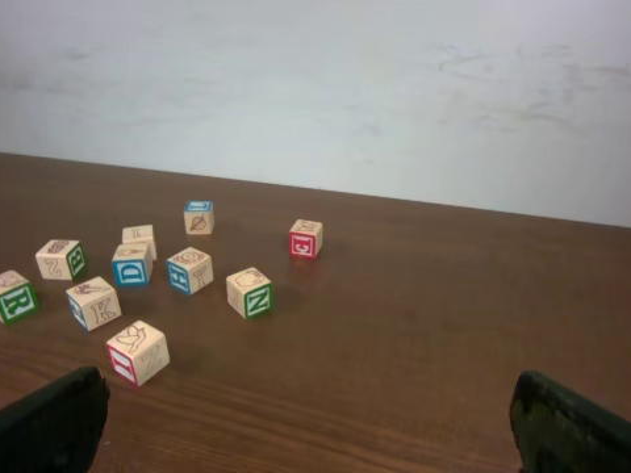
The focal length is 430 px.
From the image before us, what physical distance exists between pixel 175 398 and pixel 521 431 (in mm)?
264

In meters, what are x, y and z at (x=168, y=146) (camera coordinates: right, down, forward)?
(-0.233, -0.143, 0.672)

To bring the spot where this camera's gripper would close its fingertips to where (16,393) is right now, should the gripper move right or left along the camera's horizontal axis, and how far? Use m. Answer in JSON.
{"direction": "left", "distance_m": 0.212}

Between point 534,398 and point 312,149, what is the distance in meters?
0.558

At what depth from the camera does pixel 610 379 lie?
0.332 meters

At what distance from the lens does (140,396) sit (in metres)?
0.301

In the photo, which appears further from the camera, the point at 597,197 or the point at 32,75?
the point at 32,75

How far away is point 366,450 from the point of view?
0.272 meters

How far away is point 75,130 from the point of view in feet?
2.292

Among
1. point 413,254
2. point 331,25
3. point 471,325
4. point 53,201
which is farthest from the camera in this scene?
point 53,201

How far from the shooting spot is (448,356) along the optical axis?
1.137 feet

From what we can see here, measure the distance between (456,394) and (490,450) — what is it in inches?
1.77

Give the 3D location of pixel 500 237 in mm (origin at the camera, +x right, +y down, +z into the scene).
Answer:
(228, 1, 531)

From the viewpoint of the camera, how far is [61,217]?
0.539 m

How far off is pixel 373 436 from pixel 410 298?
162 mm

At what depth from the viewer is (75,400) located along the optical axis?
82 mm

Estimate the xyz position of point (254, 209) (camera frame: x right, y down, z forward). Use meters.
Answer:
(-0.083, -0.037, 0.577)

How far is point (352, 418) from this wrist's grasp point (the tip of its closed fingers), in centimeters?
21.9

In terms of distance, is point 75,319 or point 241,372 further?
point 75,319

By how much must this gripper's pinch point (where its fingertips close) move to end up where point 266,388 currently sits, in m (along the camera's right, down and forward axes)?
(-0.034, 0.077, 0.218)

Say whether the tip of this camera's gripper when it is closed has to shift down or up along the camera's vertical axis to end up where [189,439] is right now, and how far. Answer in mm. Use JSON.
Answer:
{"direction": "down", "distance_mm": 97}

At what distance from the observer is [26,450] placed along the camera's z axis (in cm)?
6.8

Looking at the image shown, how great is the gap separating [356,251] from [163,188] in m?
0.321

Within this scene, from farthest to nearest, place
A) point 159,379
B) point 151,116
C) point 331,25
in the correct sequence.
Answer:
point 151,116 > point 331,25 > point 159,379

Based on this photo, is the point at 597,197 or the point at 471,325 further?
the point at 597,197

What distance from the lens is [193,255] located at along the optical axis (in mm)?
411

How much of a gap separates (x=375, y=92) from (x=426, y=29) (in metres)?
0.095
